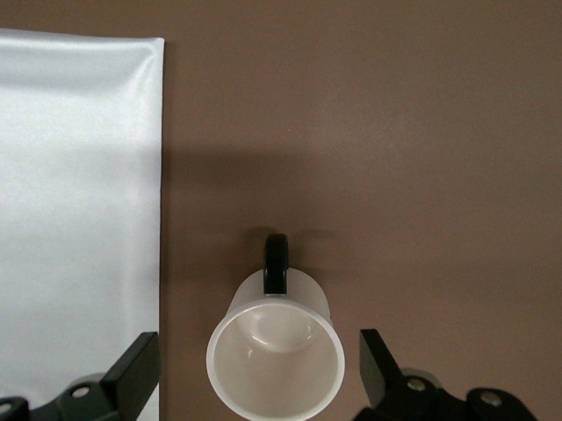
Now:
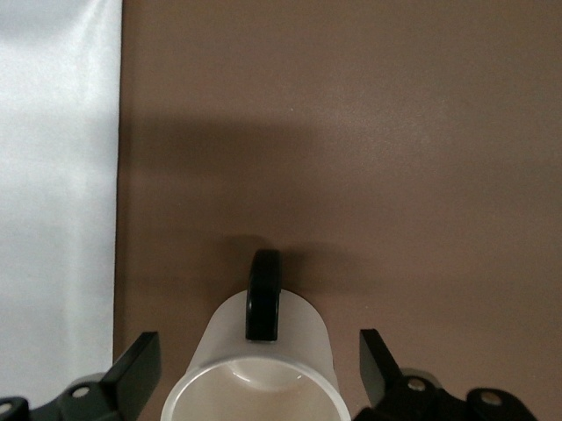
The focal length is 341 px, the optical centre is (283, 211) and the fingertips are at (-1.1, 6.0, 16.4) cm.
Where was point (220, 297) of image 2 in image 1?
[242, 276]
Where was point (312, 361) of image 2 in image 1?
[313, 309]
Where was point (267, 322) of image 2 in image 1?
[278, 282]
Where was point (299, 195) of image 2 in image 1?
[300, 194]
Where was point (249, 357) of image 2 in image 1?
[267, 304]
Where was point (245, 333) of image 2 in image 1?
[263, 290]
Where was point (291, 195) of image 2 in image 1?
[293, 195]
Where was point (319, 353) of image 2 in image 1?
[322, 309]
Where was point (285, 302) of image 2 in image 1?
[294, 276]
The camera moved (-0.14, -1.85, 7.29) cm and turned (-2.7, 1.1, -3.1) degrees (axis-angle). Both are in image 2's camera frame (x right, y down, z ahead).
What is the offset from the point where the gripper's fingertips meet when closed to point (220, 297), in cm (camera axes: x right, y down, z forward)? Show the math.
Same point in image 1: (242, 276)
Lens distortion: small
Without the rotation = (242, 276) rotated by (2.7, -1.1, 3.1) degrees = (233, 257)
Disparity in y = 257 − 297 = -40 px
Pixels from centre = 257 − 211 = 46 px
Depth = (focal length × move down − pixels from centre × move ahead) / disparity = (341 × (-1.85) − 46 × 7.29) / (-40) = (-630.85 − 335.34) / (-40) = -966.19 / (-40) = 24.2 cm
Right of the camera = (x − centre x) × depth / focal length = (220 − 283) × 24.2 / 341 = -4.5 cm
Down from the camera = (y − centre y) × depth / focal length = (297 − 211) × 24.2 / 341 = 6.1 cm
From the fingertips = (right, down, depth) − fingertips = (-4.5, 6.1, 24.2) − (-1.1, 6.0, 16.4) = (-3.4, 0.1, 7.8) cm
Would closing now pinch that exact spot? no
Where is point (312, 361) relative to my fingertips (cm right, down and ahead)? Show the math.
Same point in image 1: (313, 309)
Lens distortion: small
Without the rotation = (313, 309) rotated by (2.7, -1.1, 3.1) degrees = (301, 293)
Disparity in y = 293 − 361 = -68 px
Pixels from centre = 293 − 211 = 82 px
Depth = (focal length × move down − pixels from centre × move ahead) / disparity = (341 × (-1.85) − 82 × 7.29) / (-68) = (-630.85 − 597.78) / (-68) = -1228.63 / (-68) = 18.1 cm
Right of the camera = (x − centre x) × depth / focal length = (312 − 283) × 18.1 / 341 = 1.5 cm
Down from the camera = (y − centre y) × depth / focal length = (361 − 211) × 18.1 / 341 = 8.0 cm
From the fingertips = (right, down, depth) − fingertips = (1.5, 8.0, 18.1) − (-1.1, 6.0, 16.4) = (2.6, 2.0, 1.7) cm
Would closing now pinch that exact spot? no
